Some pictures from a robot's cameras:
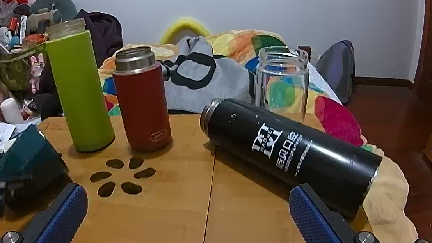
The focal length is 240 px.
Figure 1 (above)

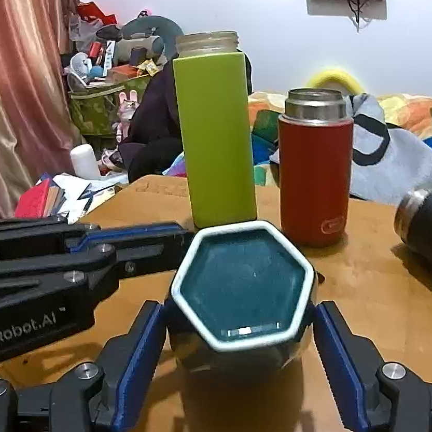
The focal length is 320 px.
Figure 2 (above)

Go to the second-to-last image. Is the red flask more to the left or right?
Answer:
Left.
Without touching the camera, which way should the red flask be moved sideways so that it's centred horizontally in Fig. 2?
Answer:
Left.
